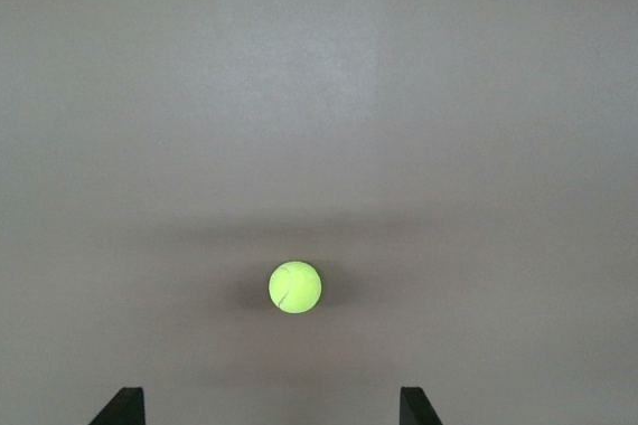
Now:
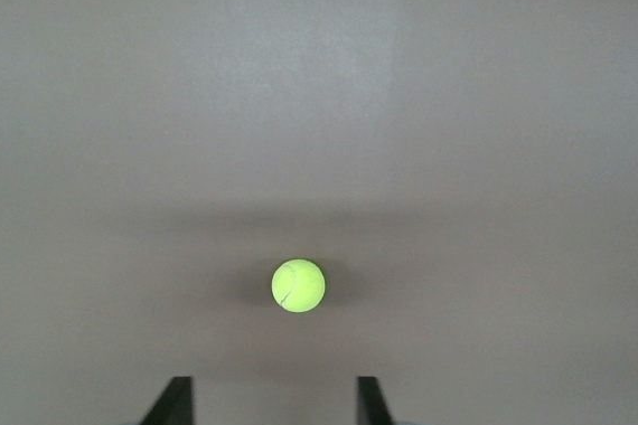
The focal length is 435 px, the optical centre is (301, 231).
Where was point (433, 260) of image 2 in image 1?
[426, 256]
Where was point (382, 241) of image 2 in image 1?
[375, 240]
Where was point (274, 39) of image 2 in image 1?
[261, 48]
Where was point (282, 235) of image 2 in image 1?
[277, 238]
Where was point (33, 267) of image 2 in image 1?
[35, 280]
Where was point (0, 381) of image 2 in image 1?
[6, 394]
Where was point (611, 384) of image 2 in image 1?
[609, 372]
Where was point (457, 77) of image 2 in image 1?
[440, 77]
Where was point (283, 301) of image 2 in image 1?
[281, 302]
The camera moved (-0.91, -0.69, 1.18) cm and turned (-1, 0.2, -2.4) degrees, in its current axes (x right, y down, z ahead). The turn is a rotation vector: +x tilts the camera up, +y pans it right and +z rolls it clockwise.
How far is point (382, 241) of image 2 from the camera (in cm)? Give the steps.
In image 1: (375, 240)
Lens distortion: small
Corrected for the turn = (375, 240) rotated by (1, -0.2, 2.4) degrees = (373, 235)
Shift in x = 373 − 382 = -9 px, too small to triangulate
Depth ≈ 56.3 cm
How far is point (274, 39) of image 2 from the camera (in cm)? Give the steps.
In image 1: (261, 48)
Lens distortion: small
Corrected for the turn = (261, 48) rotated by (1, -0.2, 2.4) degrees = (267, 37)
Shift in x = 267 − 274 = -7 px, too small to triangulate
Depth ≈ 50.7 cm
